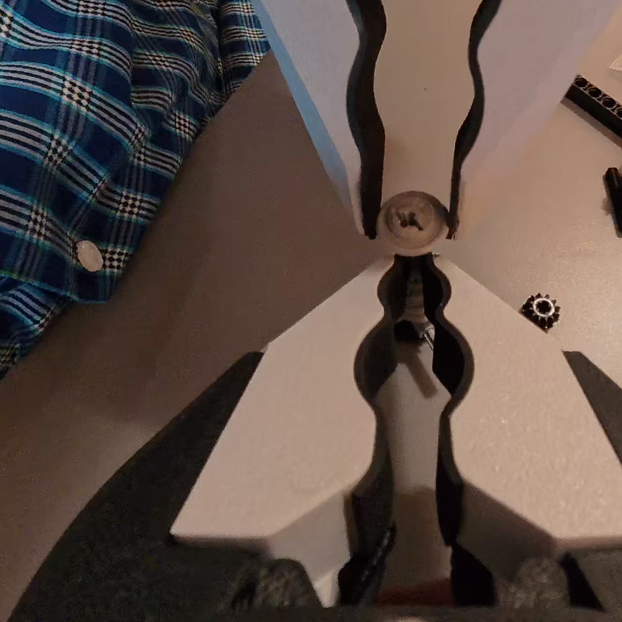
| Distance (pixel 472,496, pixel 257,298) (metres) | 0.13 |
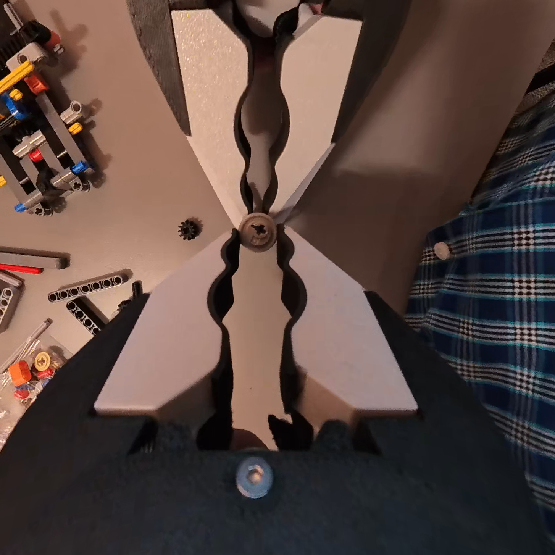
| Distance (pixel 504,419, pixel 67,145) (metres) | 0.27 |
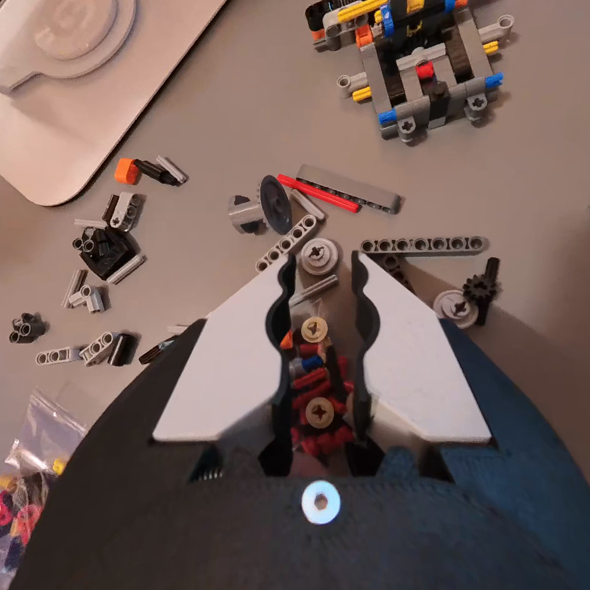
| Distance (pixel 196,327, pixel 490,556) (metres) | 0.08 |
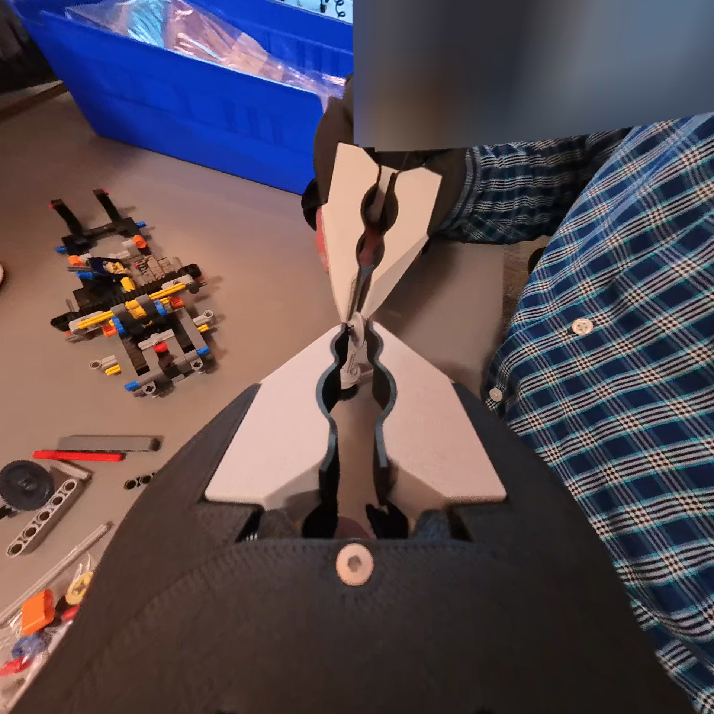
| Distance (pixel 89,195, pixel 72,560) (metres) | 0.32 |
